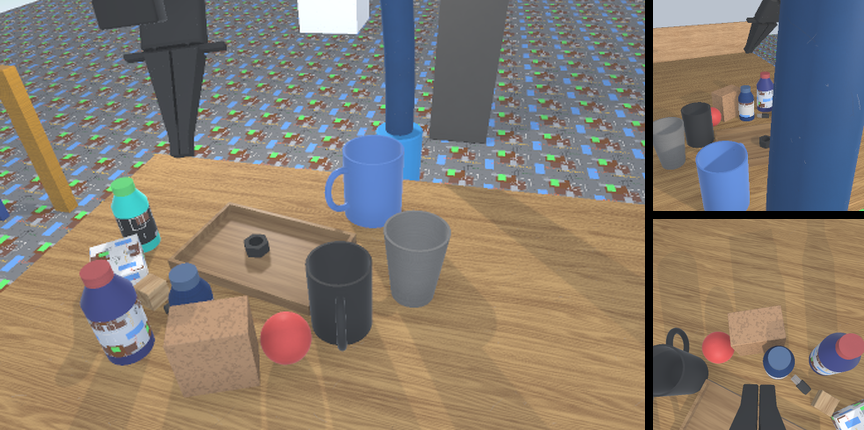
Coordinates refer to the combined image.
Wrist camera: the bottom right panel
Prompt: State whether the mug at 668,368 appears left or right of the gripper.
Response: left

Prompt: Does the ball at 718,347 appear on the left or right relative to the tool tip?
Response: left

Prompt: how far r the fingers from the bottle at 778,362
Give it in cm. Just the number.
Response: 12.4

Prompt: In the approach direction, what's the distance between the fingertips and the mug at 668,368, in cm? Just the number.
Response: 18.6

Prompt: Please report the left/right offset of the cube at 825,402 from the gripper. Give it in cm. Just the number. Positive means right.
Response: 10.3

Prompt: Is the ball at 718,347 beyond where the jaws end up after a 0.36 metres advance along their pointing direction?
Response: No.

